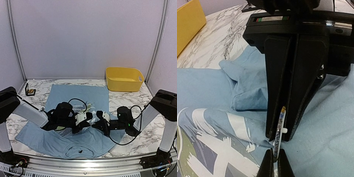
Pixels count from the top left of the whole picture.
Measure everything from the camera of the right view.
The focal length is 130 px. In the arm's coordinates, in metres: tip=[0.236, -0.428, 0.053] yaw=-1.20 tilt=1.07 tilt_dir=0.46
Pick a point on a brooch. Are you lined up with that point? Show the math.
Brooch: pixel (281, 124)
Going straight down, the gripper lands at: (282, 158)
Offset right in the image ≈ 0.007 m
Offset up in the image ≈ 0.019 m
Image right, in the arm's axes = (cos(yaw), sin(yaw)) = (cos(-1.20), sin(-1.20)) = (0.362, -0.932)
Image up, in the arm's axes = (-sin(yaw), cos(yaw)) = (0.932, 0.362)
Move = offset right × image right + offset up × image up = 0.007 × (0.362, -0.932) + 0.019 × (0.932, 0.362) = (0.020, 0.000) m
New position = tip + move = (0.236, -0.428) + (0.020, 0.000) = (0.256, -0.428) m
Length of the move = √(0.020² + 0.000²) = 0.02000 m
Lined up (within 0.02 m)? 0.02000 ≥ 0.02, so no
